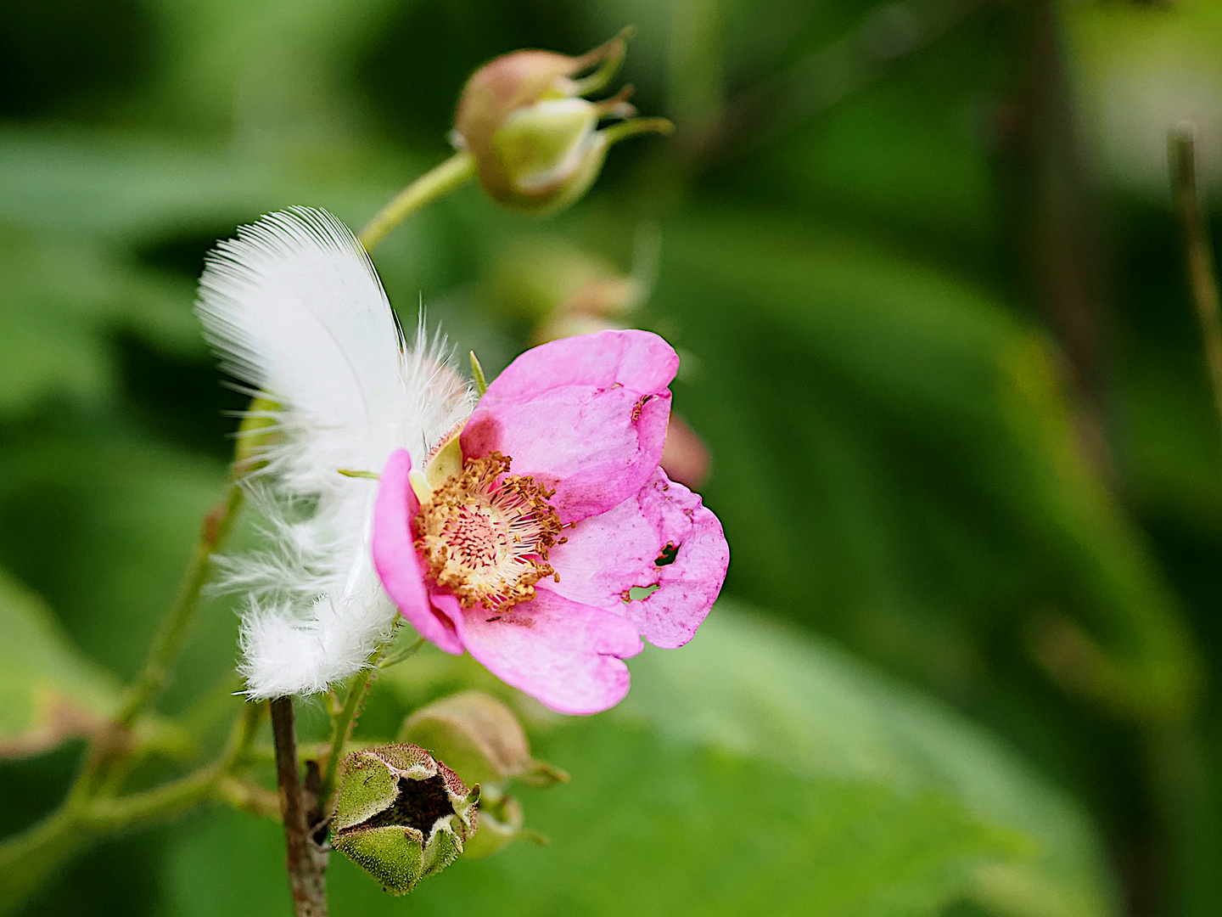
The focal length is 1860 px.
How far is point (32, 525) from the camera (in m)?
0.326
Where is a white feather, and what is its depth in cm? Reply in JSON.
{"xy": [325, 428], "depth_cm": 18.0}
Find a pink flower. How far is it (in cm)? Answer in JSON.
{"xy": [556, 526], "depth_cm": 18.9}
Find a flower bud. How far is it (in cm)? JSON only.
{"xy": [545, 124], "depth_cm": 21.8}
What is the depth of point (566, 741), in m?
0.268
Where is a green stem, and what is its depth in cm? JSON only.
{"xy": [181, 609], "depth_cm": 20.8}
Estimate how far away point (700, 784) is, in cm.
26.6
